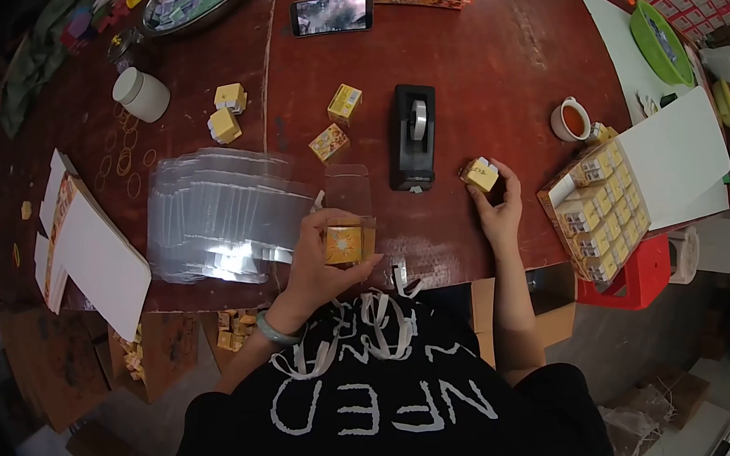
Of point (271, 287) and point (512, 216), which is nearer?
point (512, 216)

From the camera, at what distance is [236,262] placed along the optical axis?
1.336 feet

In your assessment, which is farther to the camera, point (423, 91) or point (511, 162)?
point (511, 162)

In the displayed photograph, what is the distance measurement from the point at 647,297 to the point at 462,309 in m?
0.846

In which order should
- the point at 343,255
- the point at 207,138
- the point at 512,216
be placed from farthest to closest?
the point at 207,138
the point at 512,216
the point at 343,255

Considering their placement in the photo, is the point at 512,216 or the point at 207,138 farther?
the point at 207,138

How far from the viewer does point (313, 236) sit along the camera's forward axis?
11.96 inches

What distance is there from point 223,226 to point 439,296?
14.45 inches

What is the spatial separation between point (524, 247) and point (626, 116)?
0.485 m

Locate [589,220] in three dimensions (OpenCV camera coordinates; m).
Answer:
(0.364, -0.015, 0.359)

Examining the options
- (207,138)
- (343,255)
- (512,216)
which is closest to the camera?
(343,255)

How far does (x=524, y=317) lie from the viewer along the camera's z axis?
14.32 inches

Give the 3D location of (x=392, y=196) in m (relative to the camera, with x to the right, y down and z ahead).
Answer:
(0.043, -0.050, 0.441)

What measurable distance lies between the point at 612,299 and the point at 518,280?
2.659 ft

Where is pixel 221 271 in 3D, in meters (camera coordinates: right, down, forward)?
(-0.226, 0.067, 0.405)

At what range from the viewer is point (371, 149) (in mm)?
436

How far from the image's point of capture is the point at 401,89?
0.373 meters

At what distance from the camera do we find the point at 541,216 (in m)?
0.436

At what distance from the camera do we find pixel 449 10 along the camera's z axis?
438 mm

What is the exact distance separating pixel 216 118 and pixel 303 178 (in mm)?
176

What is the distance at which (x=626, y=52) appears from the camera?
429 mm

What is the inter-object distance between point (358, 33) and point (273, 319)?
48.6 cm

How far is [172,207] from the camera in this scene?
1.296ft
